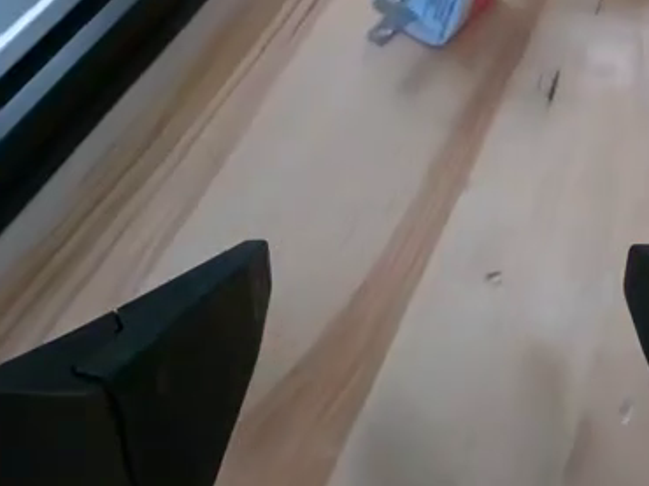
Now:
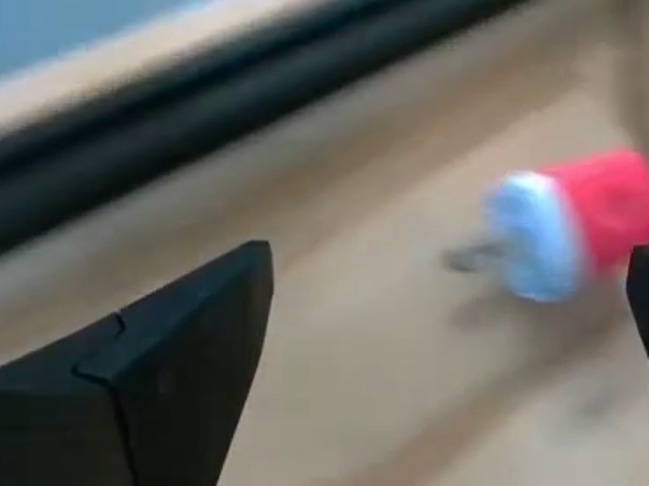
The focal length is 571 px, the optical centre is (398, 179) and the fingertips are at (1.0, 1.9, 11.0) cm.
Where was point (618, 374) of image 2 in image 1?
[550, 57]
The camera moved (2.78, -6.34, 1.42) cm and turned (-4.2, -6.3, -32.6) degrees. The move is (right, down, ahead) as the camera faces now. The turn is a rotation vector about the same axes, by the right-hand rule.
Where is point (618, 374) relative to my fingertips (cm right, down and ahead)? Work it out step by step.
Same point in image 1: (550, 57)
Lens distortion: small
Corrected for the turn = (550, 57) rotated by (4.2, 6.3, 32.6) degrees = (676, 134)
Parallax in y = 134 - 374 = -240 px
Pixels from centre = 134 - 179 = -45 px
Depth = (focal length * move down - pixels from centre * move ahead) / parallax = (571 * (-6.34) - (-45) * 1.42) / (-240) = (-3620.14 - (-63.9)) / (-240) = -3556.24 / (-240) = 14.8 cm
Right of the camera = (x - centre x) * depth / focal length = (618 - 398) * 14.8 / 571 = 5.7 cm
Down from the camera = (y - centre y) * depth / focal length = (374 - 179) * 14.8 / 571 = 5.1 cm
From the fingertips = (right, down, depth) - fingertips = (5.7, 5.1, 14.8) - (1.0, 1.9, 11.0) = (4.7, 3.2, 3.8) cm
Between the fingers? no
